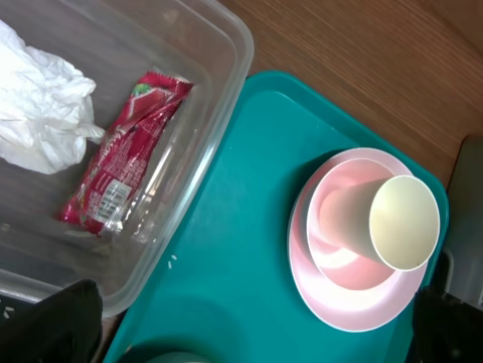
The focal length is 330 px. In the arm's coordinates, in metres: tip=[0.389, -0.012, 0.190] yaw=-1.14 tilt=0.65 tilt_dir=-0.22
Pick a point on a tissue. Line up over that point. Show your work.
Tissue: pixel (6, 96)
Going straight down, the gripper lands at: (159, 231)
Gap right in the image ≈ -0.100 m
Gap up in the image ≈ 0.090 m
Image right, in the arm's axes = (cos(yaw), sin(yaw)) = (cos(-1.14), sin(-1.14)) = (0.418, -0.909)
Image up, in the arm's axes = (-sin(yaw), cos(yaw)) = (0.909, 0.418)
Move = gap right × image right + gap up × image up = -0.100 × (0.418, -0.909) + 0.090 × (0.909, 0.418) = (0.040, 0.129) m
Goal = tip + move = (0.389, -0.012) + (0.040, 0.129) = (0.429, 0.117) m
Length of the move = √(0.040² + 0.129²) = 0.135 m
Lined up before moving (within 0.02 m)? 0.135 ≥ 0.02, so no
